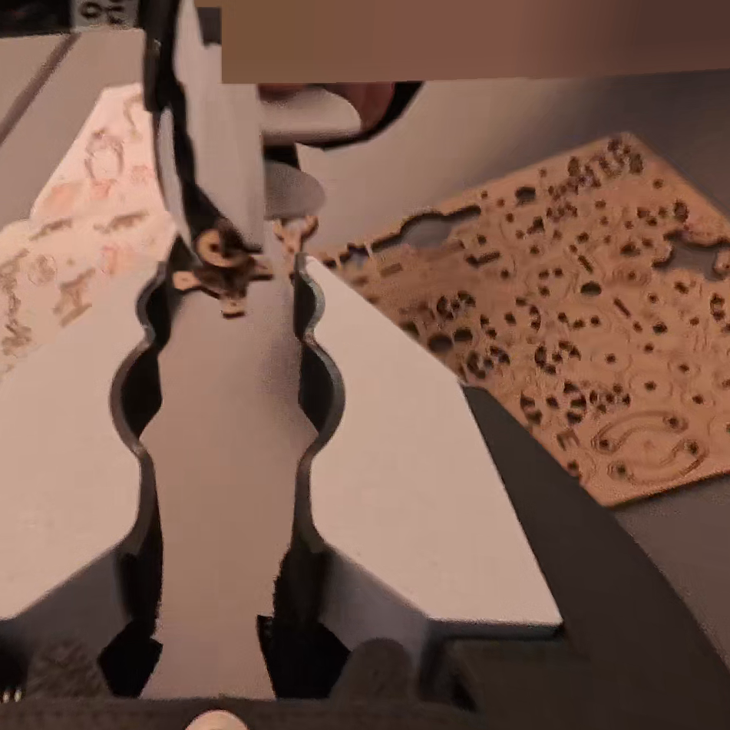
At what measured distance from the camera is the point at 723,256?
0.924ft

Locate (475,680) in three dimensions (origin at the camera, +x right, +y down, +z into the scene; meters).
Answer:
(0.009, 0.029, 0.064)

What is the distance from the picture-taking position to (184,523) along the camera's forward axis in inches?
10.06

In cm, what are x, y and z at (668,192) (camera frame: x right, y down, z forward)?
(12.9, -7.9, 30.5)

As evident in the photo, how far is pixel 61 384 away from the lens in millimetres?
88

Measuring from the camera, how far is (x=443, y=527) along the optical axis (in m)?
0.08

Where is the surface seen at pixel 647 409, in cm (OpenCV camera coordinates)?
(9.7, 1.4, 25.2)

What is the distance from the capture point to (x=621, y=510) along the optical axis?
9.29 inches

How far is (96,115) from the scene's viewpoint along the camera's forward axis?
0.45m

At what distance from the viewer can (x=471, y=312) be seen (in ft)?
0.94

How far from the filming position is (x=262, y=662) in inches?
8.80

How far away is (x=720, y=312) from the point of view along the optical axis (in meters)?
0.27
